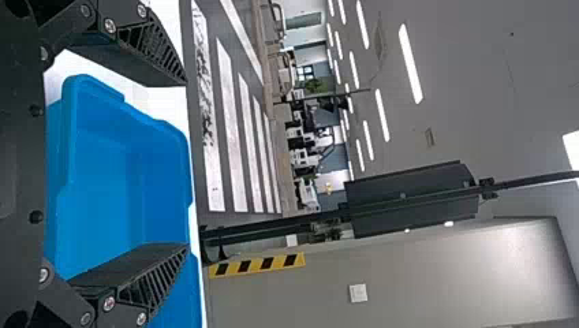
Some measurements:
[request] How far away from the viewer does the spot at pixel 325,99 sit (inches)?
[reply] 290.9 in
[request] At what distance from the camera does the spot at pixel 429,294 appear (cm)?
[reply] 218.9 cm
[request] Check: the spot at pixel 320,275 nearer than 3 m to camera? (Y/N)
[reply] Y
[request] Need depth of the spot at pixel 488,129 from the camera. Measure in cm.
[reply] 287.8 cm
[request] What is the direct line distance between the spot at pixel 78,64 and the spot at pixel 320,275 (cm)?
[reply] 222.0 cm
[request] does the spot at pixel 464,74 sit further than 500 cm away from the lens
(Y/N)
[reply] N
